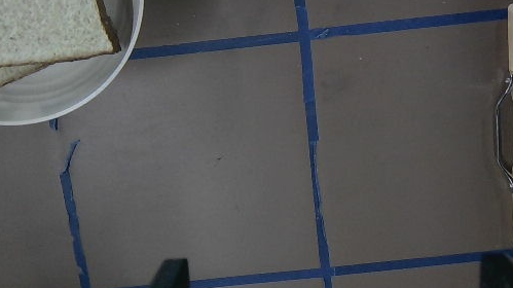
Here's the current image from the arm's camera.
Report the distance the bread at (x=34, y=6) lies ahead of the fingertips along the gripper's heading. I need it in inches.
Estimated 6.0 in.
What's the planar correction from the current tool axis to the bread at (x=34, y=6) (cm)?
It's 17.7 cm to the left and 9.7 cm up.
